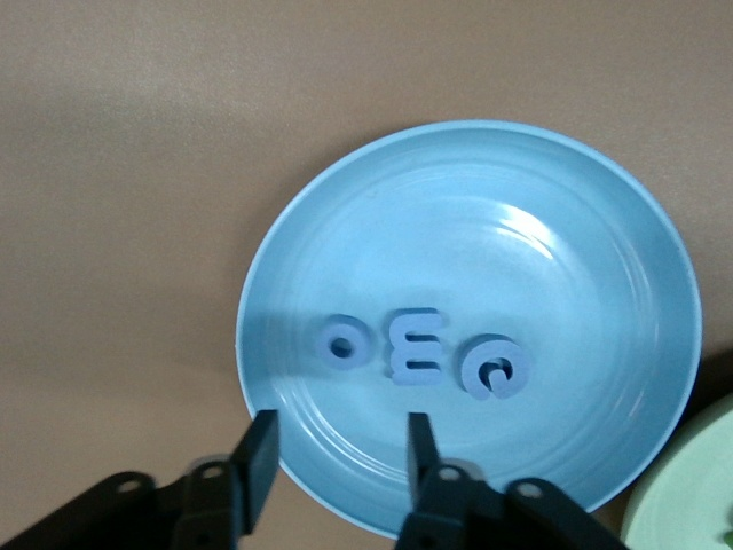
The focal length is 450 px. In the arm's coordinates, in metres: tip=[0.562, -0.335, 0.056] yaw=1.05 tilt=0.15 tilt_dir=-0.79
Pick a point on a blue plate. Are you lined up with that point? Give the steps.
Blue plate: pixel (596, 253)
Spot straight below the gripper: (353, 382)
Gap right in the picture ≈ 0.108 m
Gap up in the picture ≈ 0.063 m
Picture right, in the arm's axes = (cos(yaw), sin(yaw)) = (cos(1.05), sin(1.05)) = (0.498, 0.867)
Picture up, in the arm's axes = (-sin(yaw), cos(yaw)) = (-0.867, 0.498)
Move = gap right · picture right + gap up · picture up = 0.108 · (0.498, 0.867) + 0.063 · (-0.867, 0.498) = (-0.001, 0.125) m
Target = tip + move = (0.562, -0.335) + (-0.001, 0.125) = (0.561, -0.210) m
Distance to move = √((-0.001)² + 0.125²) = 0.125 m
Lined up (within 0.02 m)? 0.125 ≥ 0.02, so no
